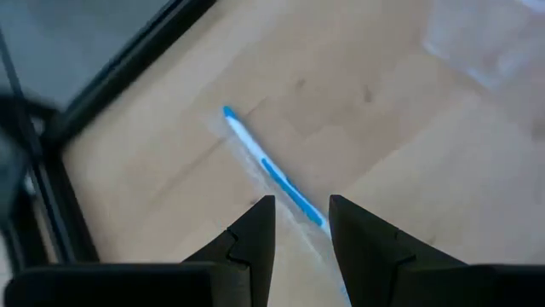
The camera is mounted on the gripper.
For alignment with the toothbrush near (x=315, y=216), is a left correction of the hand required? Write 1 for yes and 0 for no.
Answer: 0
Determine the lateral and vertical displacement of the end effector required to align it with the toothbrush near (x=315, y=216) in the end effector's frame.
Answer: right: 1.8 centimeters and down: 4.8 centimeters
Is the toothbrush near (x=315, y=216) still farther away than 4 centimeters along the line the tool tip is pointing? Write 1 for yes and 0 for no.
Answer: 1
